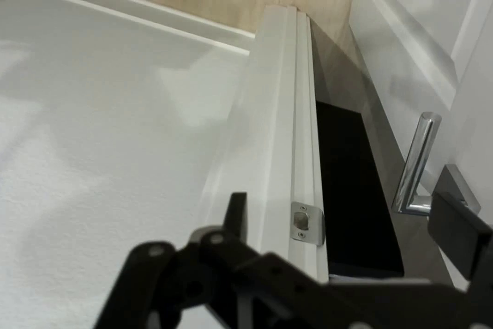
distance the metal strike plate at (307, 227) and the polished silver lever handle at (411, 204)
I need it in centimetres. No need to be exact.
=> 11 centimetres.
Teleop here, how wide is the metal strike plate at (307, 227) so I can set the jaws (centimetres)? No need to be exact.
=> 4 centimetres.
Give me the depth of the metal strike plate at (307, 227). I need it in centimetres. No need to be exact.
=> 36 centimetres.
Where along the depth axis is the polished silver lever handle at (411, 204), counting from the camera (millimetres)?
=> 354 millimetres.
